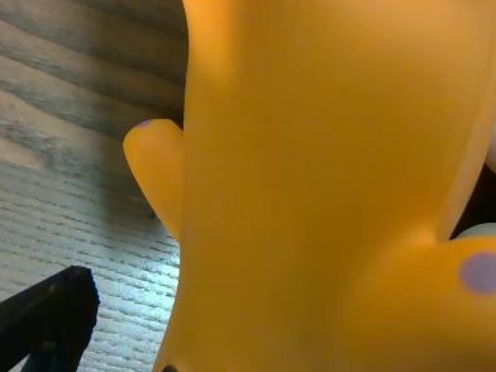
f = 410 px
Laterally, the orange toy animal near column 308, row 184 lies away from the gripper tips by 0.5cm right.
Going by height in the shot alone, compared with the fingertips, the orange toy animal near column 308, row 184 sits higher.
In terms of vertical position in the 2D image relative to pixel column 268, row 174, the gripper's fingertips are further down.
